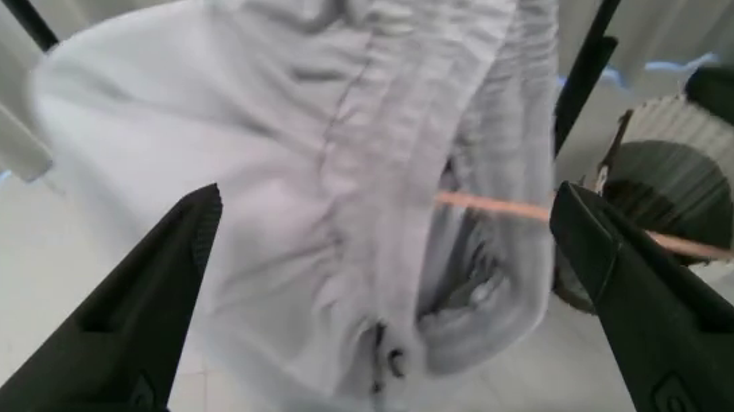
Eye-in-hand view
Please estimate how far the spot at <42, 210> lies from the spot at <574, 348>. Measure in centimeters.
175.6 centimeters
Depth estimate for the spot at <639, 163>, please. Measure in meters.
1.185 meters
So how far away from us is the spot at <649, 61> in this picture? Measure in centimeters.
163.4 centimeters
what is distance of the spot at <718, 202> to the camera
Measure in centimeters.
107.4 centimeters
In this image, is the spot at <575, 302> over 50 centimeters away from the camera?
yes
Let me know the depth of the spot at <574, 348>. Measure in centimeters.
117.6 centimeters
